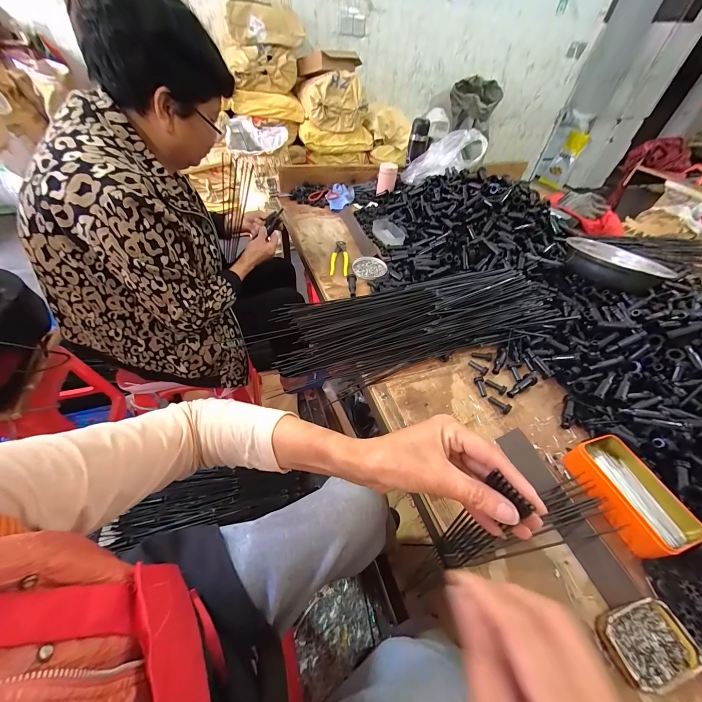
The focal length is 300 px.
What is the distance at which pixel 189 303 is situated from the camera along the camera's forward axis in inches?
25.13

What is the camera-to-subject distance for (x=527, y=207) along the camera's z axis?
80.7 cm

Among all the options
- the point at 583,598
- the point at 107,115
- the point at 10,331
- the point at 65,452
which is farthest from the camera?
the point at 10,331

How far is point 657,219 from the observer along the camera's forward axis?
1.529 meters

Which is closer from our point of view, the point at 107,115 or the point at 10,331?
the point at 107,115

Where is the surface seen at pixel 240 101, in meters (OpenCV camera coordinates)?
(-0.630, -1.430, 1.699)

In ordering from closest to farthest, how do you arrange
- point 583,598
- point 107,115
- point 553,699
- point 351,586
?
point 553,699
point 583,598
point 107,115
point 351,586

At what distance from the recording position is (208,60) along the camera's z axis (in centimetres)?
52.5

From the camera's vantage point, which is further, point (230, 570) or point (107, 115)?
point (107, 115)

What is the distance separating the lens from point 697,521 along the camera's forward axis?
37.5 centimetres

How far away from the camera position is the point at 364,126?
180.8cm

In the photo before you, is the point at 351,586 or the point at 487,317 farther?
the point at 351,586

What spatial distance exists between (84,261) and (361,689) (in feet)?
2.675

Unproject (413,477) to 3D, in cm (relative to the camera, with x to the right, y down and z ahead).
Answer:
(4.9, 10.0, 23.6)

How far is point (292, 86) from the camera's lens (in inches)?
70.84

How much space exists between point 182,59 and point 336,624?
134.7 cm

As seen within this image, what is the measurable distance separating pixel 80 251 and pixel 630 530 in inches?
38.00

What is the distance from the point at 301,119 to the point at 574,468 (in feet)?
7.310

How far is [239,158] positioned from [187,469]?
192.7cm

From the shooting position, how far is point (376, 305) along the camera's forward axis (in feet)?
2.102

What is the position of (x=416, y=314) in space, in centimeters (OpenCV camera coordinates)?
(13.4, -7.5, 61.1)

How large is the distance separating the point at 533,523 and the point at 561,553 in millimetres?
243

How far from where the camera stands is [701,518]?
1.237ft
